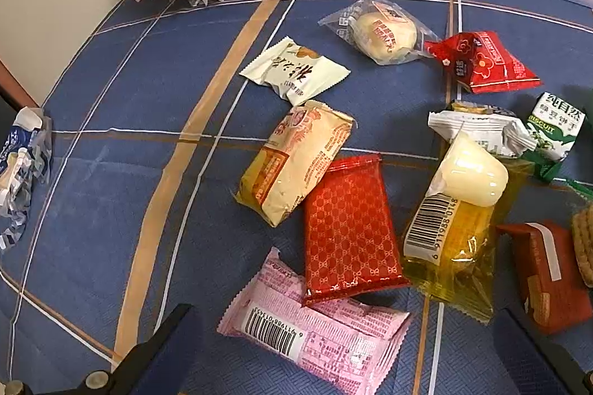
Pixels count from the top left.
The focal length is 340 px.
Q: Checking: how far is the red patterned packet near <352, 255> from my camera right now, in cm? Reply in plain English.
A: The red patterned packet near <352, 255> sits 20.1 centimeters from the camera.
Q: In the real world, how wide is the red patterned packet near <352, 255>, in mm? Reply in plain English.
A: The width of the red patterned packet near <352, 255> is 55 millimeters.
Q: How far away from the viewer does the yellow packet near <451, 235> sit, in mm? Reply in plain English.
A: The camera is separated from the yellow packet near <451, 235> by 185 millimeters.
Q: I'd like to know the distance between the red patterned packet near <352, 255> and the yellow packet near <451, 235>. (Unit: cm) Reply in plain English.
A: The 3D distance between the red patterned packet near <352, 255> and the yellow packet near <451, 235> comes to 5.9 centimeters.
